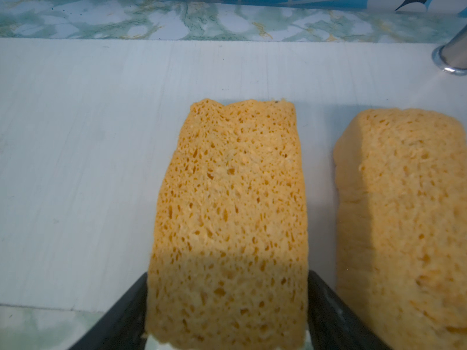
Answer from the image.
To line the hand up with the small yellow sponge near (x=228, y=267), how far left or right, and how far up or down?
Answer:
0.001 m right, 0.017 m up.
